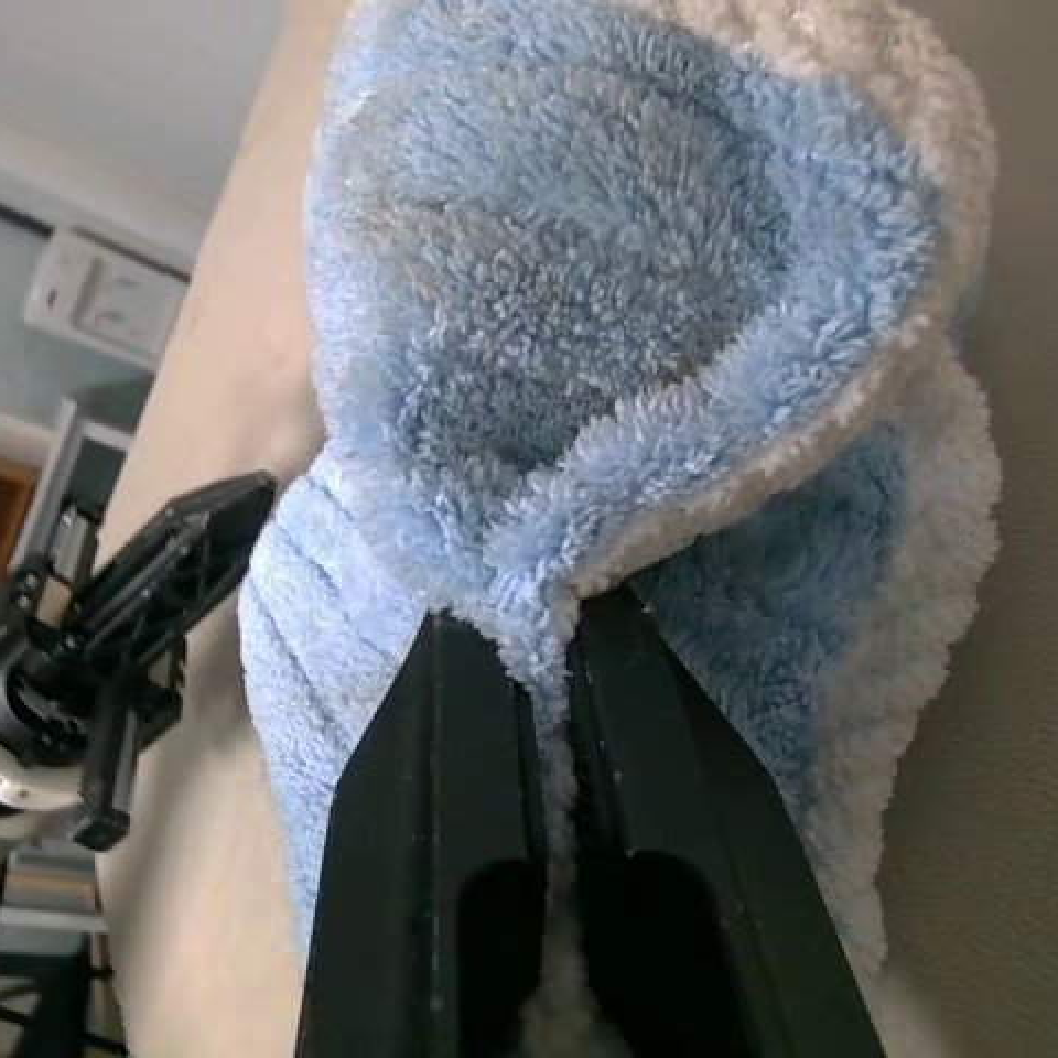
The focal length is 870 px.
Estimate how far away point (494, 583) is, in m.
0.08
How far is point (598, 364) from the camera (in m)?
0.09
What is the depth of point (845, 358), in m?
0.07
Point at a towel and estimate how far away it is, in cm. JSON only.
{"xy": [646, 252], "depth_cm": 8.8}
